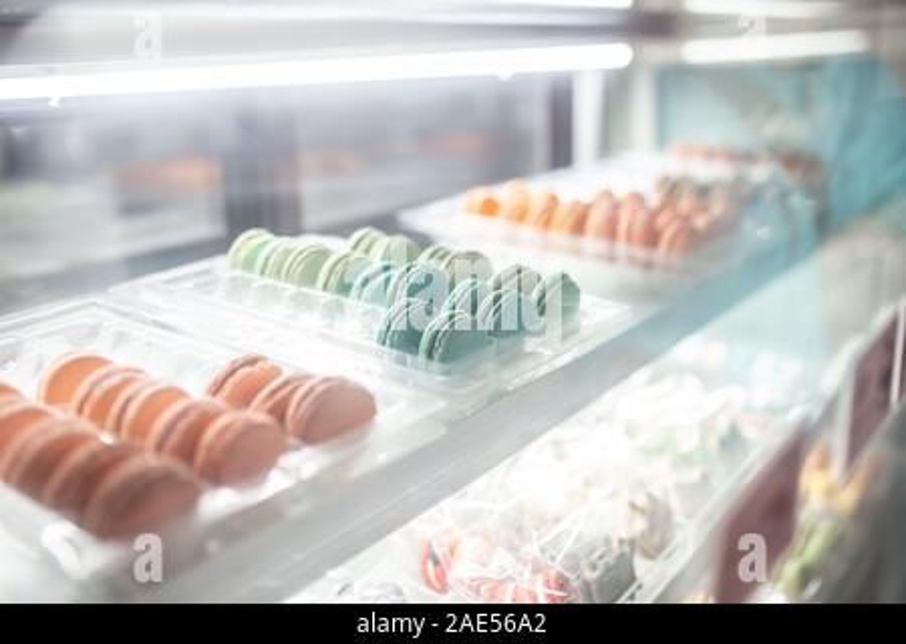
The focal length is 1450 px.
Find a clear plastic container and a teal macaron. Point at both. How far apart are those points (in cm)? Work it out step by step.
Clear plastic container: pixel (357, 331), depth ≈ 80.9 cm
Teal macaron: pixel (451, 337), depth ≈ 77.4 cm
Offset across the image ≈ 5.3 cm
Depth offset = 80.9 - 77.4 = 3.5 cm
Straight-line distance = sqrt(offset across the image^2 + depth offset^2) = sqrt(5.3^2 + 3.5^2) = 6.4 cm
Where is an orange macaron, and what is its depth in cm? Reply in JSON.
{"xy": [139, 498], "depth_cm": 62.5}
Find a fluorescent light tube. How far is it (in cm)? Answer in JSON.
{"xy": [774, 47], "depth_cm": 151.6}
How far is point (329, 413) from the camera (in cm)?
70.1
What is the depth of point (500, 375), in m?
0.78
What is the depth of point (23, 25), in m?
0.68
